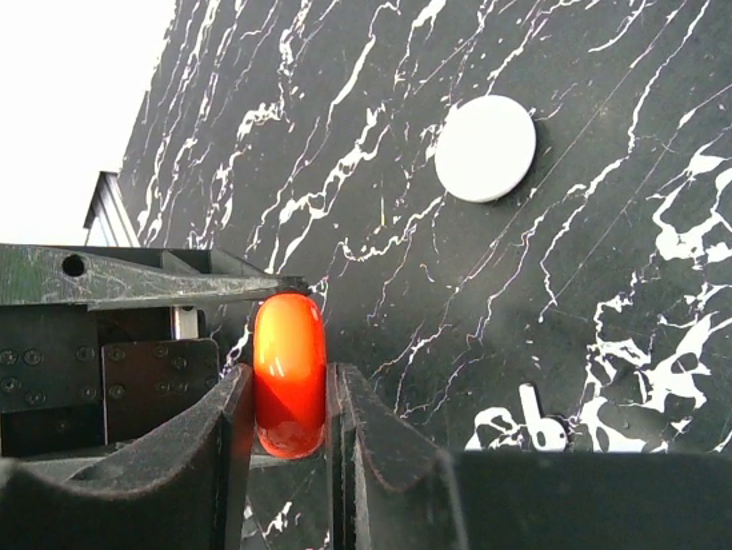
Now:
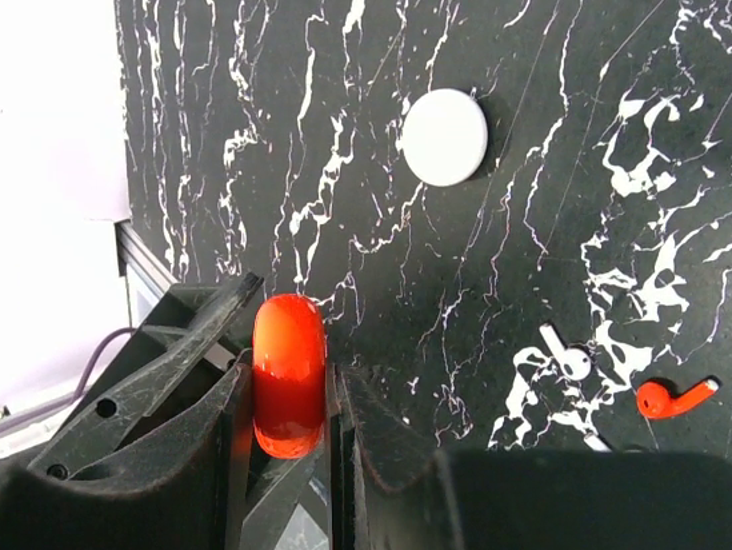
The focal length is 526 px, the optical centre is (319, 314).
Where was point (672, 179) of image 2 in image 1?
[729, 252]
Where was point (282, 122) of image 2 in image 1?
[313, 103]
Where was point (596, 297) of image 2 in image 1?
[597, 367]
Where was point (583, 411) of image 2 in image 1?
hidden
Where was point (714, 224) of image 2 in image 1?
out of view
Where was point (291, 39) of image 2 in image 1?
[355, 22]
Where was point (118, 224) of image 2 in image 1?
[103, 174]
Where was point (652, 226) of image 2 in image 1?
[689, 300]
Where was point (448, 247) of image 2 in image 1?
[445, 273]
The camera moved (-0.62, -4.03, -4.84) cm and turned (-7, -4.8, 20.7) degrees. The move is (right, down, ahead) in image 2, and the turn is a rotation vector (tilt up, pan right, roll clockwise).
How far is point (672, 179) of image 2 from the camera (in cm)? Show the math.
Match in image 1: (729, 252)
Lens distortion: small
Corrected for the turn = (729, 252) rotated by (7, 4.8, -20.7) degrees = (756, 12)
Disparity in y = 12 - 179 = -167 px
Pixels from centre = 12 - 314 = -302 px
Depth = (focal length * move down - pixels from centre * move ahead) / disparity = (526 * (-4.03) - (-302) * (-4.84)) / (-167) = (-2119.78 - 1461.68) / (-167) = -3581.46 / (-167) = 21.4 cm
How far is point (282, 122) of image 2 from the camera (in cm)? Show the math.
Match in image 1: (313, 103)
Lens distortion: small
Corrected for the turn = (313, 103) rotated by (7, 4.8, -20.7) degrees = (267, 35)
Disparity in y = 35 - 122 = -87 px
Pixels from centre = 35 - 314 = -279 px
Depth = (focal length * move down - pixels from centre * move ahead) / disparity = (526 * (-4.03) - (-279) * (-4.84)) / (-87) = (-2119.78 - 1350.36) / (-87) = -3470.14 / (-87) = 39.9 cm
